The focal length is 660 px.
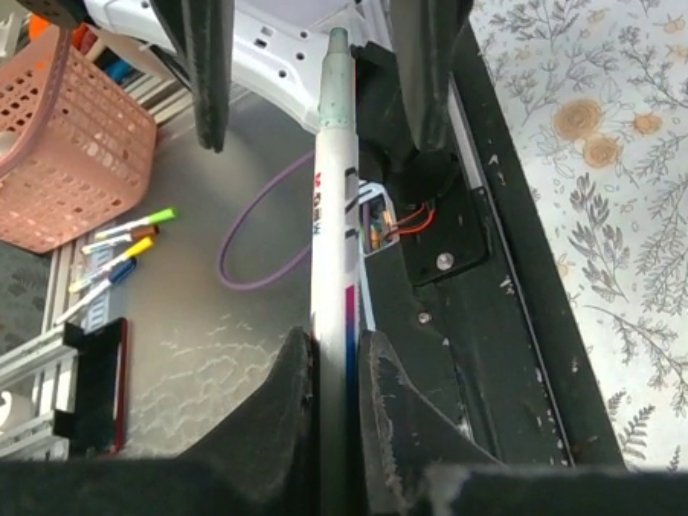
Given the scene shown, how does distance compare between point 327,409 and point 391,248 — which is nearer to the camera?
point 327,409

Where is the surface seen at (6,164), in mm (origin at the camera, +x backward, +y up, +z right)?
(-707, 101, -362)

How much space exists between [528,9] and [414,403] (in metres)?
0.61

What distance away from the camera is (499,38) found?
2.055 ft

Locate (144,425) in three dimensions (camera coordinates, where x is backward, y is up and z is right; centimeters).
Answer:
(-66.5, -16.8, -20.1)

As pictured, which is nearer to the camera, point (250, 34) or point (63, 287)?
point (250, 34)

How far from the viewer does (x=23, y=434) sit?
0.74 metres

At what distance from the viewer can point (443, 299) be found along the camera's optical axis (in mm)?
535

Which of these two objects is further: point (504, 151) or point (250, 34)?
point (504, 151)

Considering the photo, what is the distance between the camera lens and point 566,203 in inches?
20.26

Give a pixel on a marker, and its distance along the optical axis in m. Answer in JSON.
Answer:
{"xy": [331, 232], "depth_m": 0.142}

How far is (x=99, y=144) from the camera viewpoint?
0.78m

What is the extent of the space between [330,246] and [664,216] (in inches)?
15.89

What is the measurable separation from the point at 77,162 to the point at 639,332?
611 millimetres

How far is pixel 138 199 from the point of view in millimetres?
832

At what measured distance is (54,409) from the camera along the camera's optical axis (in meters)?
0.72

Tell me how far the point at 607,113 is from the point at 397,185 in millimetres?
179

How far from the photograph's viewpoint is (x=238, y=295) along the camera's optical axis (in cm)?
66.9
